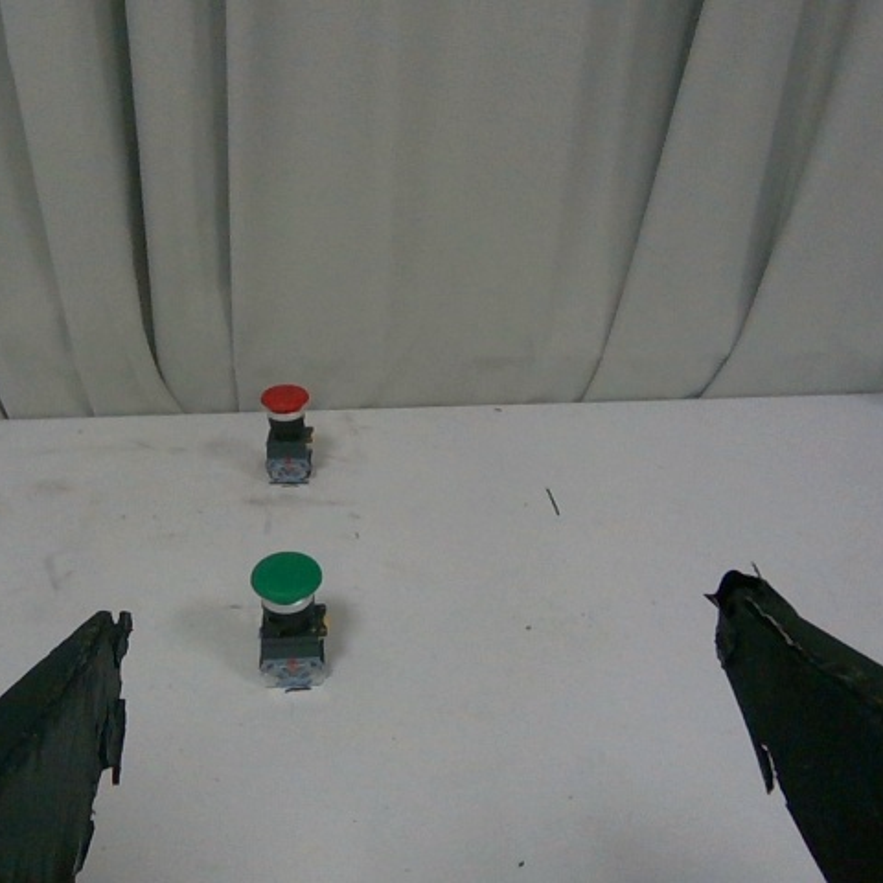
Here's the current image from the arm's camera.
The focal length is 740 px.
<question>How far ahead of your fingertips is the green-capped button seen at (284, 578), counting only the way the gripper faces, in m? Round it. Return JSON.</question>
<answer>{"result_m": 0.23}</answer>
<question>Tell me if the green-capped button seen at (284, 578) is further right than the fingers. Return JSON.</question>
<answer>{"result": false}</answer>
